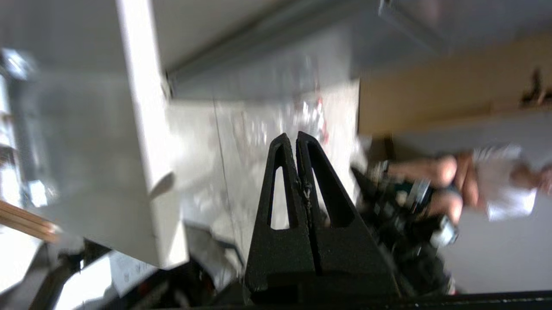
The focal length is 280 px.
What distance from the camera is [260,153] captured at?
133.6cm

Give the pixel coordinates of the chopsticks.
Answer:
(26, 221)
